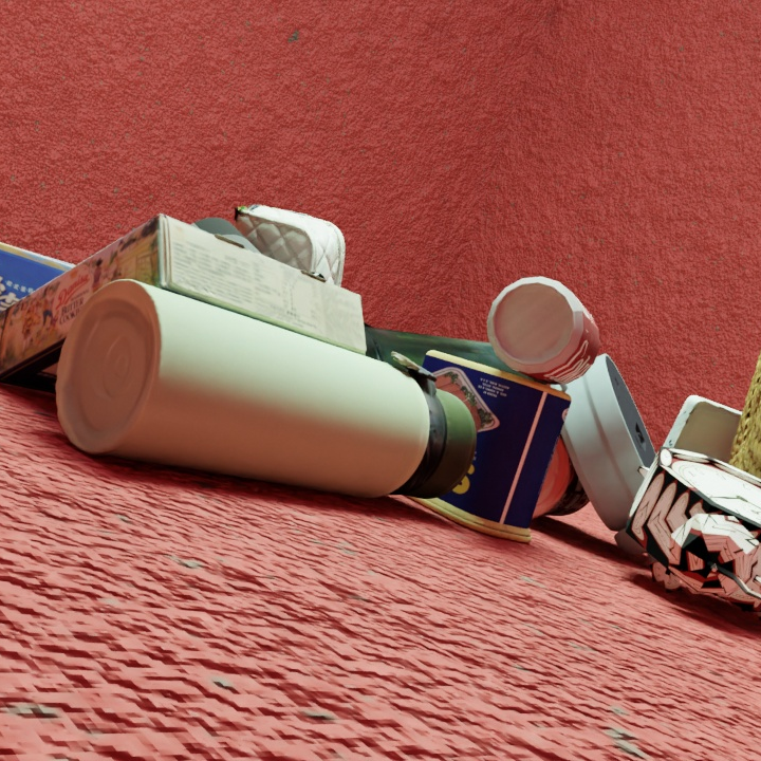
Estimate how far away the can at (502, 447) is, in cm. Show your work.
Edge pixels: (502, 370), (456, 522)
True size across the view ≈ 10.0 cm
Size in the image = √((502 - 456)² + (522 - 370)²) = 159 px
Focal length ≈ 970 px
Distance = focal length · true size / size in the image = 970 · 10.0 / 159 = 61.0 cm
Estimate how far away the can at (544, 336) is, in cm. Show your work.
Edge pixels: (487, 331), (599, 331)
True size across the view ≈ 6.6 cm
Size in the image = 599 - 487 = 112 px
Distance = focal length · true size / size in the image = 970 · 6.6 / 112 = 57.2 cm
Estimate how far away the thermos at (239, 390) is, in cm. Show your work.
Edge pixels: (59, 358), (475, 424)
True size across the view ≈ 21.3 cm
Size in the image = √((475 - 59)² + (424 - 358)²) = 421 px
Distance = focal length · true size / size in the image = 970 · 21.3 / 421 = 49.1 cm
